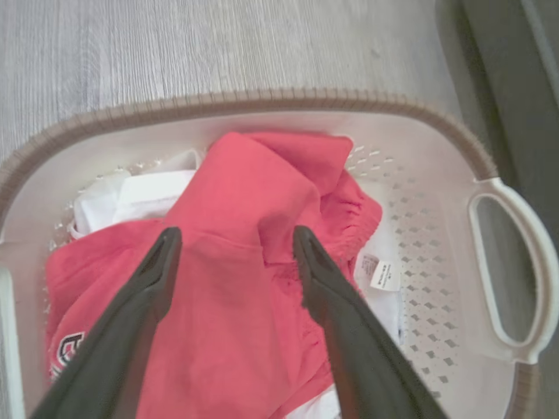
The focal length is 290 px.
Quick one: the unreadable label located at 379,272 nearer the lens than the basket located at 223,101? Reply YES or NO.
NO

Quick one: point 282,370 nearer the lens than the clothing located at 235,302? Reply YES or NO.
NO

the depth at point 95,242? A rough figure will do. Write numbers in words.
Five inches

Given 3 inches, is point 123,128 nearer the camera than that? Reply YES or NO.
NO

Is the gap between the camera and point 242,244 smaller than 3 inches? Reply YES or NO.
NO

Taking depth into account, what's the distance between the basket located at 223,101 and the clothing located at 235,302? A rough figure will do. Write numbers in words.
Four inches

What's the z-distance of point 256,184 from the camera? A rough figure will do. Write numbers in words.
Six inches

